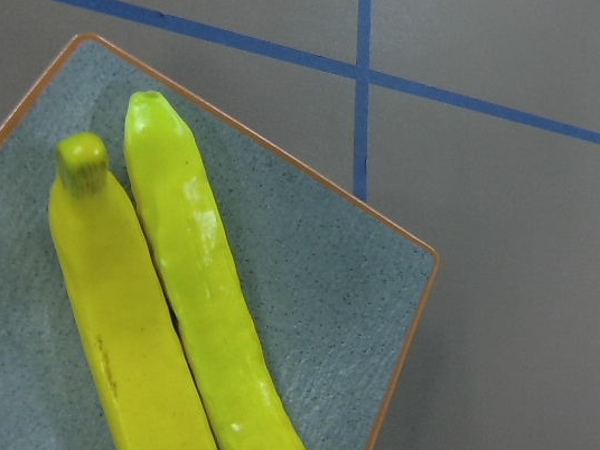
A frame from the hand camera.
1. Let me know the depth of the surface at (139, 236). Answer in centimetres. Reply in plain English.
Relative to the camera, the surface at (139, 236) sits at a depth of 21.9 cm.
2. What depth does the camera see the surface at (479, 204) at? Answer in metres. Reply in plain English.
Along the camera's viewing axis, the surface at (479, 204) is 0.380 m out.
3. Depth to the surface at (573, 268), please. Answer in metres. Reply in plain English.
The camera sees the surface at (573, 268) at a depth of 0.409 m.
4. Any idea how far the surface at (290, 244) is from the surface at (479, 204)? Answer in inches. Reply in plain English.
The Euclidean distance from the surface at (290, 244) to the surface at (479, 204) measures 7.1 in.
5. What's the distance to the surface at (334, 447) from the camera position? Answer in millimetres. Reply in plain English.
From the lens, the surface at (334, 447) is about 253 mm away.
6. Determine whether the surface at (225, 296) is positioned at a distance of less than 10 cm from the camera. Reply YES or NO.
NO
